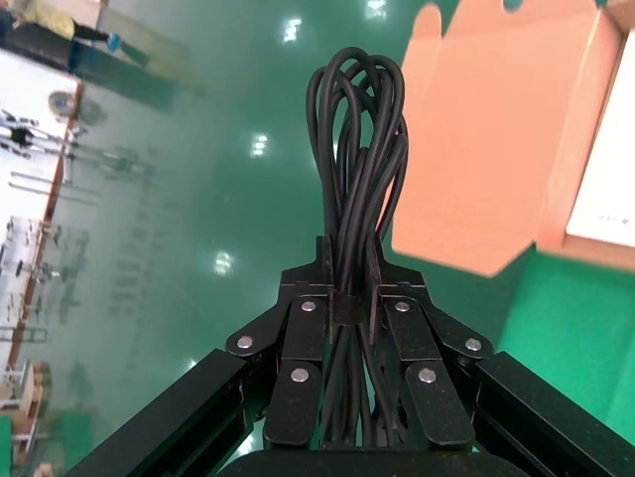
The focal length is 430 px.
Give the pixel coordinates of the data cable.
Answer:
[355, 150]

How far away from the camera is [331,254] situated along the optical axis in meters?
0.158

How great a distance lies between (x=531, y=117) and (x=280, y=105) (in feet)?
1.790

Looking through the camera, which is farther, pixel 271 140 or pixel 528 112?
pixel 271 140

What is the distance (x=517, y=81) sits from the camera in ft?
1.502

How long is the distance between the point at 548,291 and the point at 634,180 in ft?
0.420

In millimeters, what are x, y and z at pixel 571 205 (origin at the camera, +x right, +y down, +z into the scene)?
(255, -33, 428)

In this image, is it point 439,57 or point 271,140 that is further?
point 271,140

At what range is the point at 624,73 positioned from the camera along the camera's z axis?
0.413 metres

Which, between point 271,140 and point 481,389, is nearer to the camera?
point 481,389

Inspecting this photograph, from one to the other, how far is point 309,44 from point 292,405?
849mm

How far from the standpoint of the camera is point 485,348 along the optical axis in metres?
0.105

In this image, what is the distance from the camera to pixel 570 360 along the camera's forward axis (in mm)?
395

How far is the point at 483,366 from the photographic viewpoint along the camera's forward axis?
0.099 metres

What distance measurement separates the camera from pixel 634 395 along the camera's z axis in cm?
35.4

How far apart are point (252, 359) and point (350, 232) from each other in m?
0.067

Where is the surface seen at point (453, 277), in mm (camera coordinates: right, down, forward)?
(160, 46, 503)

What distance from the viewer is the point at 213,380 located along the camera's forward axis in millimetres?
94
